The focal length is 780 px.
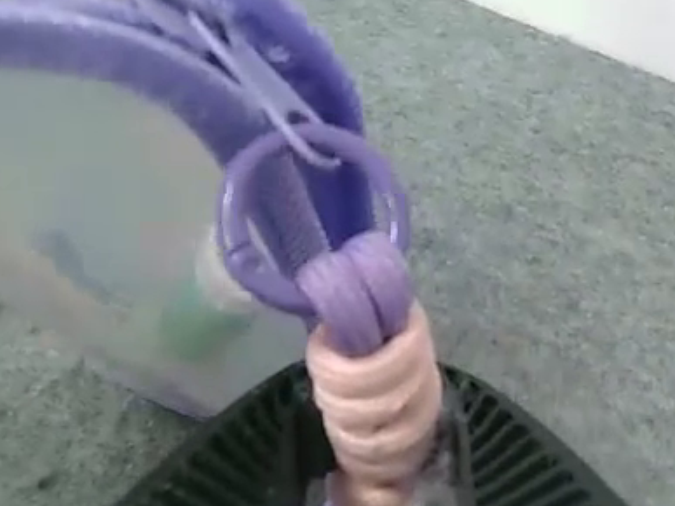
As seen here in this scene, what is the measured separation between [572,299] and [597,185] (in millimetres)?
84

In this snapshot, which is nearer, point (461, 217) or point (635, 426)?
point (635, 426)

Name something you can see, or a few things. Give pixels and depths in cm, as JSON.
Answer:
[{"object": "zipper slider", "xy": [271, 100], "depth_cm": 10.6}]

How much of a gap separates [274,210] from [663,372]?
0.788 ft

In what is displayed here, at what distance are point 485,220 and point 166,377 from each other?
0.521ft

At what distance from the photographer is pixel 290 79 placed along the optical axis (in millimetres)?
107

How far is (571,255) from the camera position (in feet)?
1.146

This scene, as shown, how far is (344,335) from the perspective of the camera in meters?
0.111

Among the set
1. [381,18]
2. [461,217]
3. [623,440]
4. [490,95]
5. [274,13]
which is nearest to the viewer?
[274,13]

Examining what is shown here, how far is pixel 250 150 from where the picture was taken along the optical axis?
0.108 metres

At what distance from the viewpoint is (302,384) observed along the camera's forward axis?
124 mm

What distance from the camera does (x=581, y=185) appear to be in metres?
0.386

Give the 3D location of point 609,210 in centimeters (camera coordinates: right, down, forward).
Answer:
(13.3, -2.1, 37.3)

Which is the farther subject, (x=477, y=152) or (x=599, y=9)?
(x=599, y=9)

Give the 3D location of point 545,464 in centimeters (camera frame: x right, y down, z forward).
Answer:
(2.7, 2.7, 10.0)

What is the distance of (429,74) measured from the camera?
17.85 inches

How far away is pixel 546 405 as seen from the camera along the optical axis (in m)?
0.291
